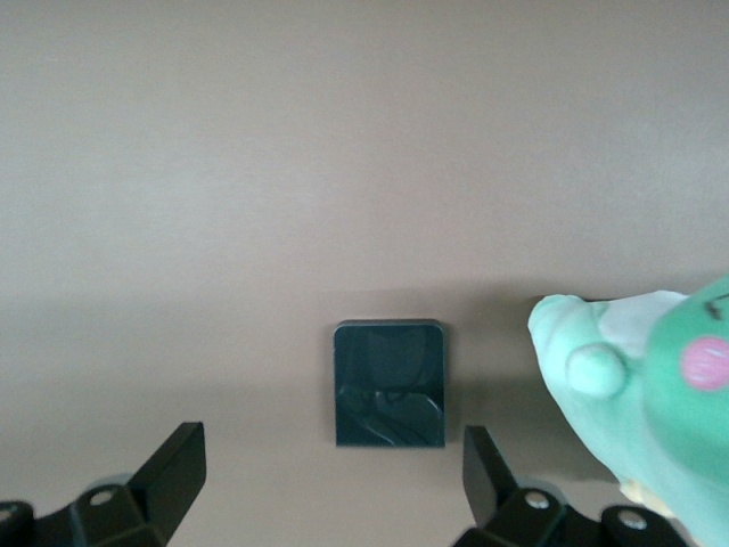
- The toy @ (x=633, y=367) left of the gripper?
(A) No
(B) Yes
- (A) No
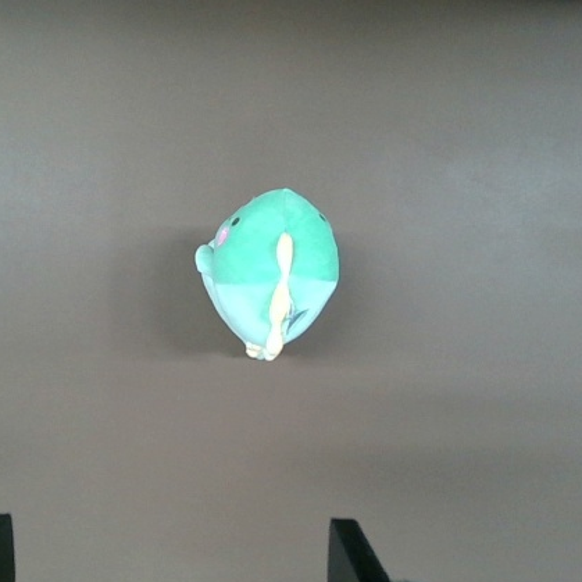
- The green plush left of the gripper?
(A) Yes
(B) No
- (B) No
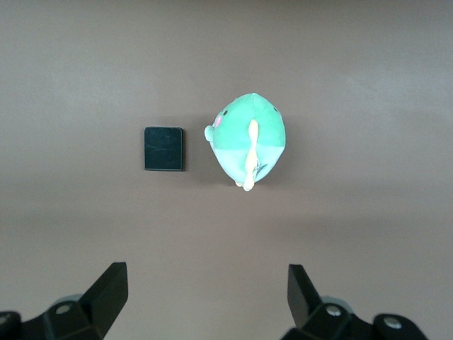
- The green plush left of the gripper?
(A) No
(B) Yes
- (A) No
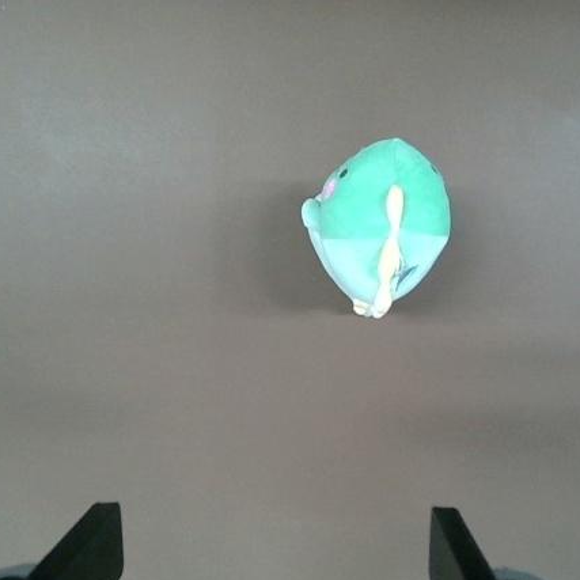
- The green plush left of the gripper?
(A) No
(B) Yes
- (A) No
